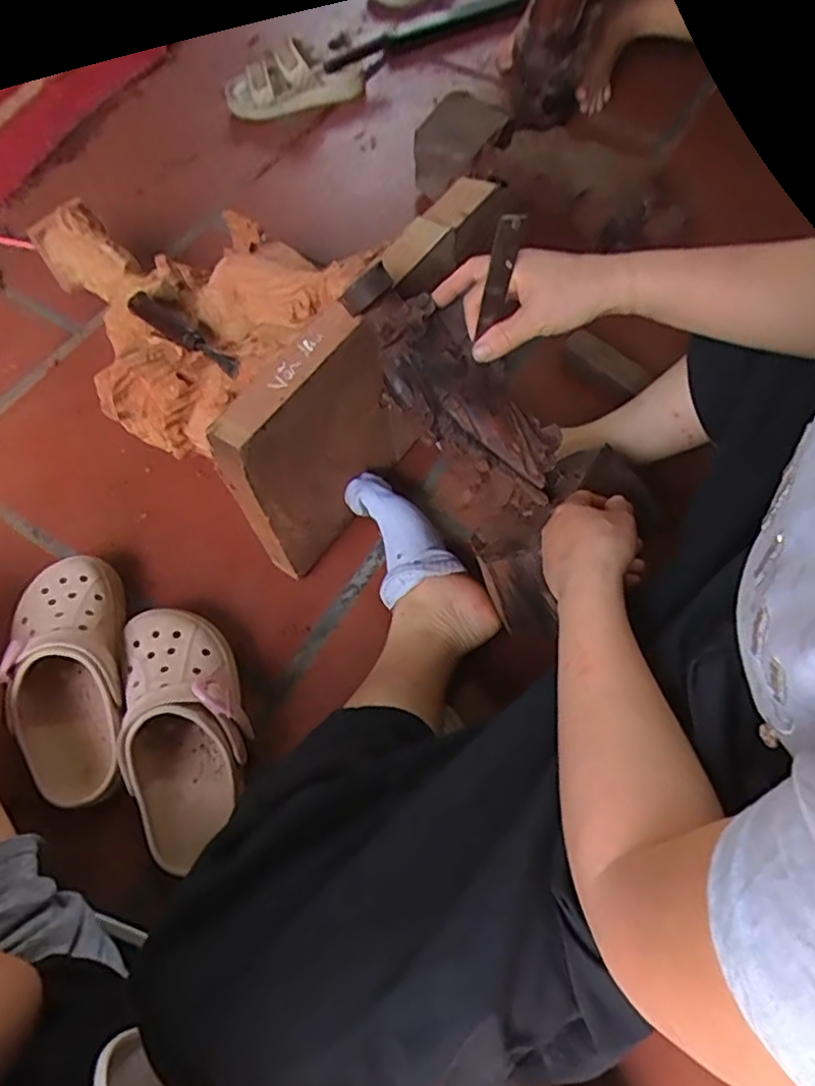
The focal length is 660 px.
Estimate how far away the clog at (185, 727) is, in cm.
60.8
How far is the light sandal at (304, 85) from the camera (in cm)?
106.8
